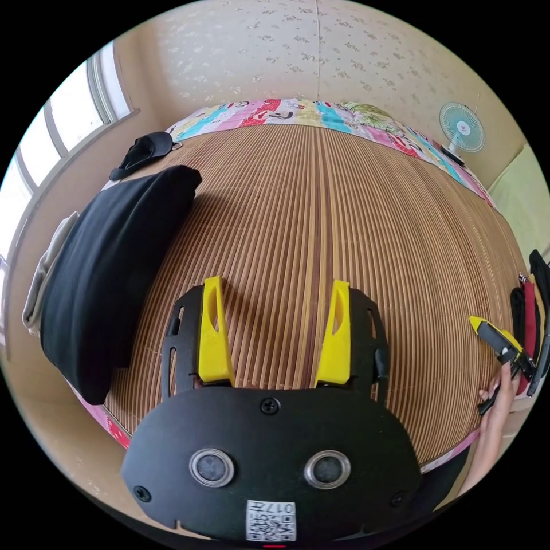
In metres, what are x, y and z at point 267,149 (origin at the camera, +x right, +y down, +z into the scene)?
(-0.026, -0.314, 0.309)

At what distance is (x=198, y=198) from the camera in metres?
0.243

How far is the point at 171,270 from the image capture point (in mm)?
189

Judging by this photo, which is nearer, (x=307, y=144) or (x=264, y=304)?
(x=264, y=304)

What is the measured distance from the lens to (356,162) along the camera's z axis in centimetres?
28.4

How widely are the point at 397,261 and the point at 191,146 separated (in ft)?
2.107

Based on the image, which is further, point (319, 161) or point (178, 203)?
point (319, 161)

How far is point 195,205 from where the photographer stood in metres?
0.236

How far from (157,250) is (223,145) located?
0.373 m

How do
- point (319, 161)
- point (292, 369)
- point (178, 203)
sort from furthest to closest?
1. point (319, 161)
2. point (178, 203)
3. point (292, 369)

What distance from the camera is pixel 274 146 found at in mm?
314

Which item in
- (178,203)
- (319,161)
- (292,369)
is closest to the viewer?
(292,369)

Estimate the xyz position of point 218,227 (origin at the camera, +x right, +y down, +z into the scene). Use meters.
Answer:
(-0.083, -0.075, 0.211)

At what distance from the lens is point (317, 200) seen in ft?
0.741

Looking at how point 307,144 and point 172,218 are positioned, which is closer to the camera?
point 172,218

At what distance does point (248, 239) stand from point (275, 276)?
0.206 ft

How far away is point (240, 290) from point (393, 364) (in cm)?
18.3

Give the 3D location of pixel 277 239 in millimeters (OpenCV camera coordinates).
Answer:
(-1, -52, 198)

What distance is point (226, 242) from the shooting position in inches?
7.90

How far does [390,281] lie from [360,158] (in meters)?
0.324

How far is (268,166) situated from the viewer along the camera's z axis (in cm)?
27.1

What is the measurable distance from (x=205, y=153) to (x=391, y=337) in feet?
1.788

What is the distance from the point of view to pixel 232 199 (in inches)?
9.21
